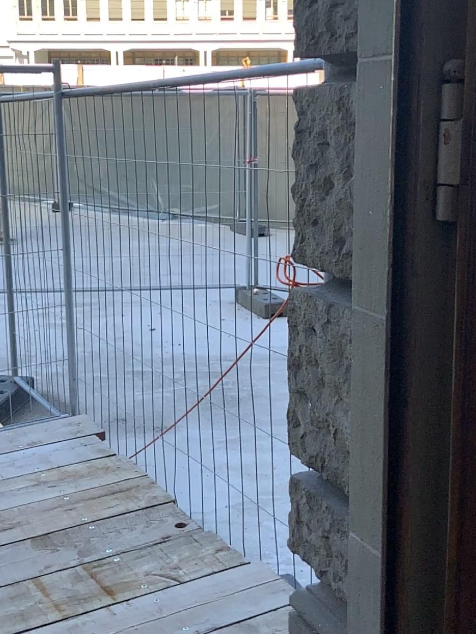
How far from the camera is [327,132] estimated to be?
1966mm

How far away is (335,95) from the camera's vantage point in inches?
74.8

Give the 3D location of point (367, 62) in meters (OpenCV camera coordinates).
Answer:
(0.25, -0.48, 1.62)

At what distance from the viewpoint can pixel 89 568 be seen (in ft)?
9.99

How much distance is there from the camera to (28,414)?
183 inches

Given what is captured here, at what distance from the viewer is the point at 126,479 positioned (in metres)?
3.70

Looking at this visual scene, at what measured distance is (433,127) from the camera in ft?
4.14

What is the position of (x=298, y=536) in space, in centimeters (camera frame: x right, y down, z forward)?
(15, 56, 229)

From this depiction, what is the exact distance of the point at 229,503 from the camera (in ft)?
13.8

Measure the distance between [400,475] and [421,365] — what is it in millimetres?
185

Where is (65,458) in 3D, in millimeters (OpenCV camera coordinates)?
(-782, 641, 3988)

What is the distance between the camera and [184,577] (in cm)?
301

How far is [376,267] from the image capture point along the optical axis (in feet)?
5.48

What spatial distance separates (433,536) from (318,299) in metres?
0.80
